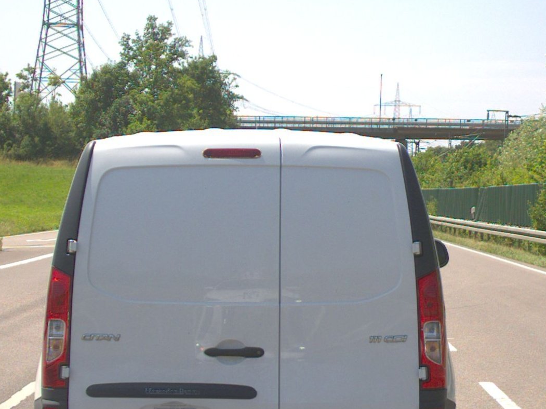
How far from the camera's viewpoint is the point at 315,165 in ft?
23.4

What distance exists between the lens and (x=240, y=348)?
7059 mm

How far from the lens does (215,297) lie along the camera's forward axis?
708 centimetres

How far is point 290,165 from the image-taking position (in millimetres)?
7154

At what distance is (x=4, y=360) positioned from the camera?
1578 cm

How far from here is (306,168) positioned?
7.11 m

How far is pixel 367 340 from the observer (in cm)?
708

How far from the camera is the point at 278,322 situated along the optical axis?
23.1 ft

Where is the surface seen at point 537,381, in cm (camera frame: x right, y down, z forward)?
(217, 144, 1454)

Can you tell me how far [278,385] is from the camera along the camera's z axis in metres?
7.11
